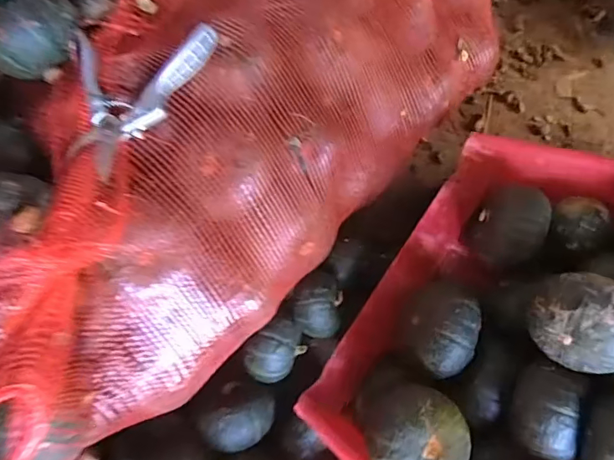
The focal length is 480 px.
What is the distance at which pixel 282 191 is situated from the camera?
50.7 cm

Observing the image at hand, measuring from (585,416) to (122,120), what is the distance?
0.519 m

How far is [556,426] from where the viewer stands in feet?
1.458

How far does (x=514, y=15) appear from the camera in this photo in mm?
774

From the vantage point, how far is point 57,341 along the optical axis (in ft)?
1.284

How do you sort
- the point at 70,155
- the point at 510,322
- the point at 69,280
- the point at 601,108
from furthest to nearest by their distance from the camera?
the point at 601,108, the point at 510,322, the point at 70,155, the point at 69,280

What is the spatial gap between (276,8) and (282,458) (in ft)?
1.707

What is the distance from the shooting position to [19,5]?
0.478 meters

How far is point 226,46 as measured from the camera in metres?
0.487

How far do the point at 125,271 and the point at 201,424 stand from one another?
0.225m

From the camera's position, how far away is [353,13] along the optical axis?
559 mm

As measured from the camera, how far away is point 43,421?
368mm

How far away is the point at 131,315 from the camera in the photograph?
0.472 m

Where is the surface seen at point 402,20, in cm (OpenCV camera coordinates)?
(11.7, -25.5, 58.7)

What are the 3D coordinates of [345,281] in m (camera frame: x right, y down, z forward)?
(0.048, 0.065, 0.609)

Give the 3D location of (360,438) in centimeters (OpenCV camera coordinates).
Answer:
(6.0, 23.5, 54.2)

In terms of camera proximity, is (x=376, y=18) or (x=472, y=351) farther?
(x=376, y=18)

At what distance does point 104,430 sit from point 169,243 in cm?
21.2

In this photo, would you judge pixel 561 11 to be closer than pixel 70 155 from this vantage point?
No

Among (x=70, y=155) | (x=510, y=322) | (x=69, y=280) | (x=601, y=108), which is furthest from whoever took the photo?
(x=601, y=108)

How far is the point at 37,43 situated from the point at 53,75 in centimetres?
4.4

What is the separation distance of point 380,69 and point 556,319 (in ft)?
1.090

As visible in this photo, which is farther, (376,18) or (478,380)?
(376,18)
